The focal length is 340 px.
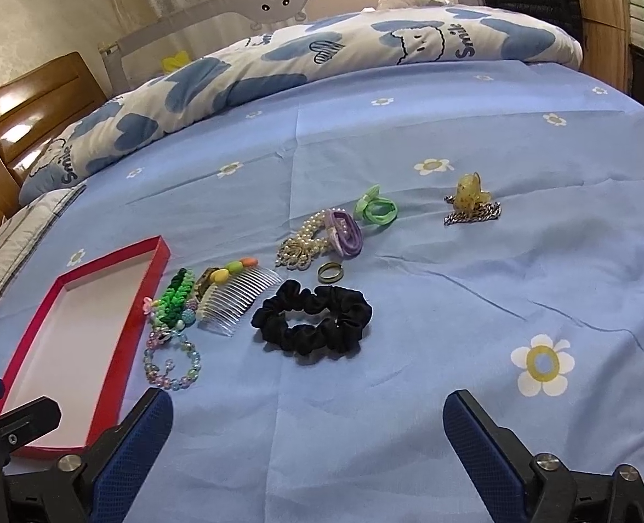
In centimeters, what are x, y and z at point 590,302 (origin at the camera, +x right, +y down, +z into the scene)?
(20.7, 2.5, 19.8)

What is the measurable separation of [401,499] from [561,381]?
0.121 m

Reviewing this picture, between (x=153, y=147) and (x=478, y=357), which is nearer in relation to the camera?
(x=478, y=357)

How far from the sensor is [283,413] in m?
0.202

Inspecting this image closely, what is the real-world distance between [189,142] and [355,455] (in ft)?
2.633

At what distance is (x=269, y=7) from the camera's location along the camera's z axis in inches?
49.54

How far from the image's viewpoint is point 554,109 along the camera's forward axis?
494 millimetres

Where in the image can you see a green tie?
(376, 209)

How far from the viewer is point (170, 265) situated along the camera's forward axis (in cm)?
38.3

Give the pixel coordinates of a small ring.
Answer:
[331, 272]

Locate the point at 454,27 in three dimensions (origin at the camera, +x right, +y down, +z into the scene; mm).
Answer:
(391, -699, 764)

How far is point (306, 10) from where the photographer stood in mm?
1275

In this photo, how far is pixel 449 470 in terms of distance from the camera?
0.479ft

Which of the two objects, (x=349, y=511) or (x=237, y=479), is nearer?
(x=349, y=511)

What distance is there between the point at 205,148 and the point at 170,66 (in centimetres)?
119.5

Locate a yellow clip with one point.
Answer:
(472,198)

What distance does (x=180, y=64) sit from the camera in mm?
1423

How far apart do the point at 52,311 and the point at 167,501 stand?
0.377 m

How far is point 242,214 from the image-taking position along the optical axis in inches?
16.76

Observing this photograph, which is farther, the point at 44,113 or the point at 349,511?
the point at 44,113

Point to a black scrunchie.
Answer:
(313, 319)
